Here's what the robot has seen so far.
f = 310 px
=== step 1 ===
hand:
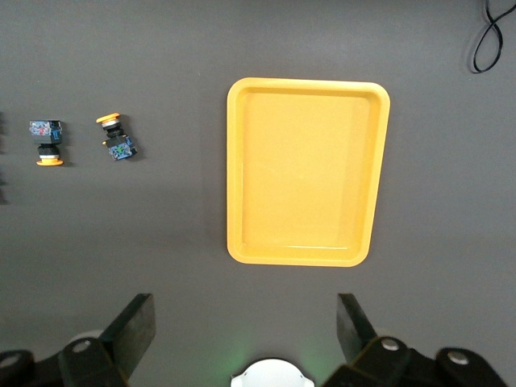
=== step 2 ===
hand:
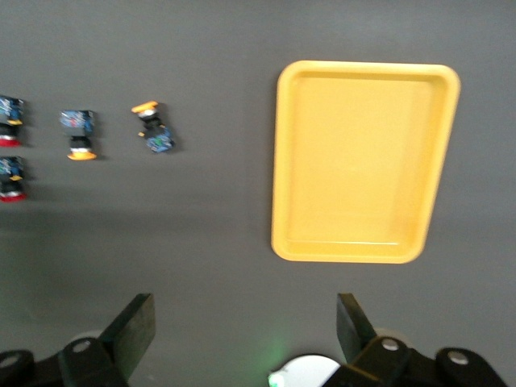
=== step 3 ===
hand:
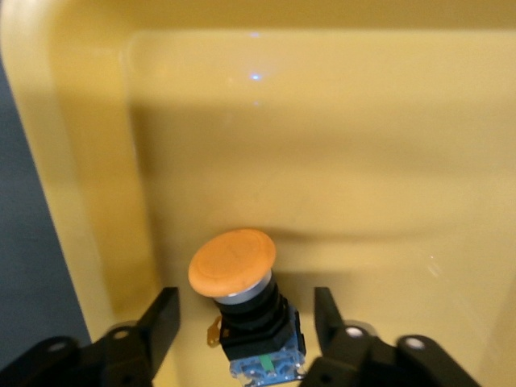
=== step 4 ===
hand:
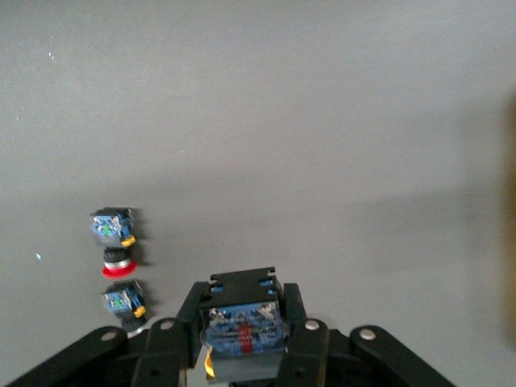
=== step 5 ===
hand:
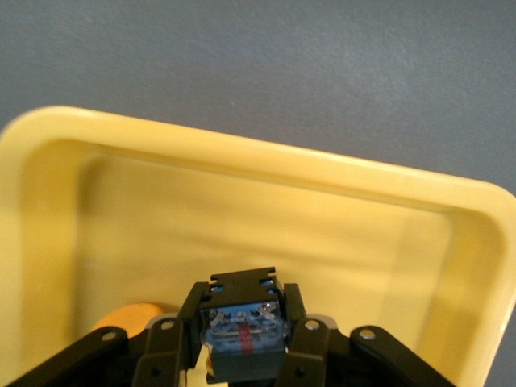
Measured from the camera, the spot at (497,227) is 15.7 centimetres away.
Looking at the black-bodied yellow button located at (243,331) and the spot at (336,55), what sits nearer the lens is the black-bodied yellow button located at (243,331).
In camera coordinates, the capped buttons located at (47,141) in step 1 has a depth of 53.5 centimetres.
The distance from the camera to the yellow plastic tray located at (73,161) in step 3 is 10.8 centimetres.
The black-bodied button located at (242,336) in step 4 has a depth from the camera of 12.7 centimetres.
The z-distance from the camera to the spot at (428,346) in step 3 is 9.9 centimetres.
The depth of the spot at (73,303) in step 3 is 17.7 centimetres.
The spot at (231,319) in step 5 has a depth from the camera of 12.5 centimetres.
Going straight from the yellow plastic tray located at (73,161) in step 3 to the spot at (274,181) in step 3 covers 7.9 centimetres.
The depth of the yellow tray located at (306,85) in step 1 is 50.4 centimetres.
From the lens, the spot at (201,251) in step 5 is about 18.4 centimetres away.
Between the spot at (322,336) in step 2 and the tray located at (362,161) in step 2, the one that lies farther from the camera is the spot at (322,336) in step 2.
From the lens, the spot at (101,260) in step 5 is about 18.4 centimetres away.
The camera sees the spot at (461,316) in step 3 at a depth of 17.3 centimetres.
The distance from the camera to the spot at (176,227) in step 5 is 18.1 centimetres.
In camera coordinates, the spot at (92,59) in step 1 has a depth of 52.1 centimetres.
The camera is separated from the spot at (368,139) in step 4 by 31.2 centimetres.
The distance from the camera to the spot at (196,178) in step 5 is 17.5 centimetres.
